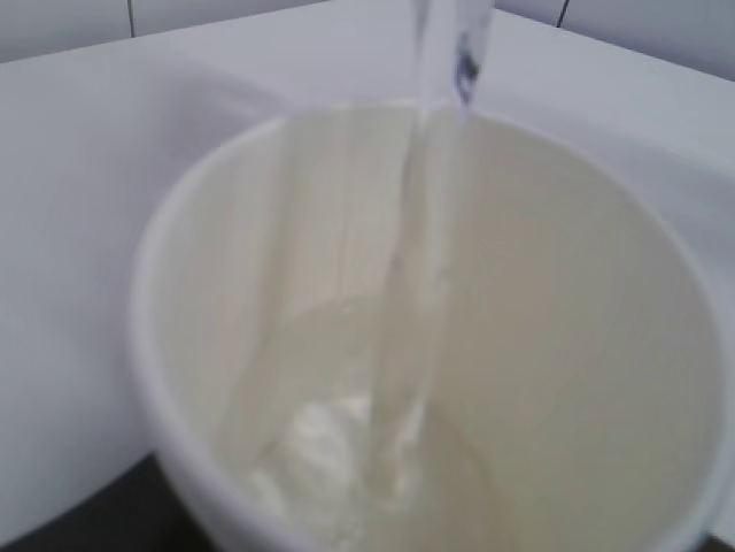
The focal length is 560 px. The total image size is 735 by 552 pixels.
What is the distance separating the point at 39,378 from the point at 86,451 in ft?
0.099

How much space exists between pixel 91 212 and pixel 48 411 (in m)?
0.097

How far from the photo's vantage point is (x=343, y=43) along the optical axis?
1.418 ft

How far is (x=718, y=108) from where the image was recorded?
440 mm

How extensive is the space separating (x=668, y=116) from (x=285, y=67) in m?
0.274

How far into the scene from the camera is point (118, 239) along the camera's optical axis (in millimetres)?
215

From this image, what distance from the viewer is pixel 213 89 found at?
1.098ft

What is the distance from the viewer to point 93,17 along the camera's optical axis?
356mm

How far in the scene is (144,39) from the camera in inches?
14.81

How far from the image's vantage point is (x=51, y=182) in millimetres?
239

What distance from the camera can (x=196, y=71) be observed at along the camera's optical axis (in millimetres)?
350

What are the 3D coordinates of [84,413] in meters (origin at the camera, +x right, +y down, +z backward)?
(-0.077, 0.042, -0.154)

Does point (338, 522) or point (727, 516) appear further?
point (727, 516)

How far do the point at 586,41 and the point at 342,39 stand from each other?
0.249 metres

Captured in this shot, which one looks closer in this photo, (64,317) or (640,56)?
(64,317)

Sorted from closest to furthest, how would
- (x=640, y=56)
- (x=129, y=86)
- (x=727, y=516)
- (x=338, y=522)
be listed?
(x=338, y=522), (x=727, y=516), (x=129, y=86), (x=640, y=56)

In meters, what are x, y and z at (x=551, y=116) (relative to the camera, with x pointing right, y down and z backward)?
(0.122, -0.093, -0.376)

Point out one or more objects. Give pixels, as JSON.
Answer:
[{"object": "stream", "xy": [426, 230]}, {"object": "cup", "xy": [206, 286]}]
